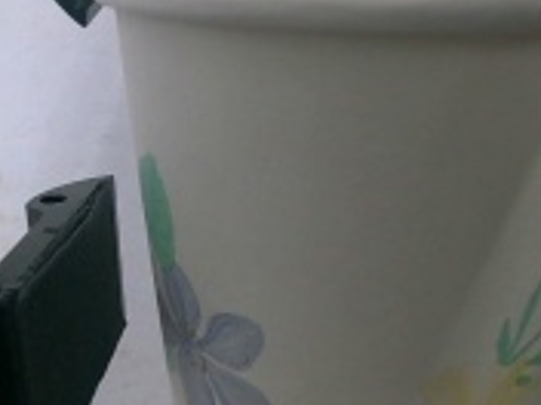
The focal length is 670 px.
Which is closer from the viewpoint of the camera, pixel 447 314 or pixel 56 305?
pixel 447 314

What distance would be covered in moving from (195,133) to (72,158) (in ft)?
0.51

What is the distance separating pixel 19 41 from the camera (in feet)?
0.73

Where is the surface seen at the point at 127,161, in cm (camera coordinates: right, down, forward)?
(-4.3, -1.2, 20.0)

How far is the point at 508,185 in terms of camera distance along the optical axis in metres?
0.05

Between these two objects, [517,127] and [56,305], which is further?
[56,305]

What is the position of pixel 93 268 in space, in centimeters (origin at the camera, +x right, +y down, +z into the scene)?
(-2.4, 0.9, 8.9)

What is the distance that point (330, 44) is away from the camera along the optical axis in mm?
46

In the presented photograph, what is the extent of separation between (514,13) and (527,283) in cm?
2.3

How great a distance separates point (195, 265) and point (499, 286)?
0.087 feet

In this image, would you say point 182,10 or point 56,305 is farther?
point 56,305

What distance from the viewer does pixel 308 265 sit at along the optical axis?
0.06 m

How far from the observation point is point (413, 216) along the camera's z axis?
0.169 feet

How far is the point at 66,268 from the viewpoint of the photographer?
0.08m

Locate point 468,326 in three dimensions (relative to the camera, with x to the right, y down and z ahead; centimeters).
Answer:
(1.7, 1.1, 5.6)

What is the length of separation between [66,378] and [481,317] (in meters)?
0.05

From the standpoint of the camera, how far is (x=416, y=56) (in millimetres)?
46

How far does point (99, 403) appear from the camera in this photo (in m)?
0.17

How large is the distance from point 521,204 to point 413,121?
0.039 ft

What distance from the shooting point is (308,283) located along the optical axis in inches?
2.18
